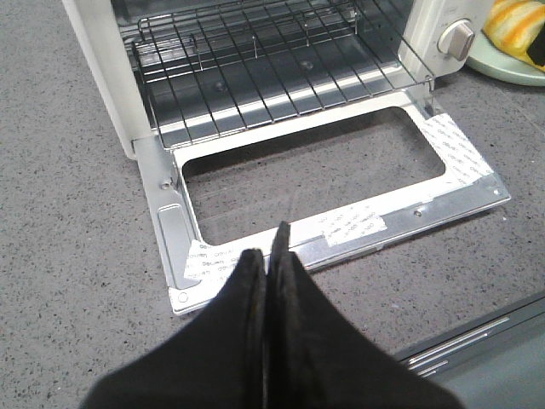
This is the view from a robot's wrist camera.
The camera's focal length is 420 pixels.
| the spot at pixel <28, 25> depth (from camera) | 537 millimeters |
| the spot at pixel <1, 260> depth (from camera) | 345 millimeters |
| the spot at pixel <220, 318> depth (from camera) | 80 millimeters |
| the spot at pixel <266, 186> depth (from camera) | 391 millimeters |
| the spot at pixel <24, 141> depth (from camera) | 421 millimeters |
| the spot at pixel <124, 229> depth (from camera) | 363 millimeters |
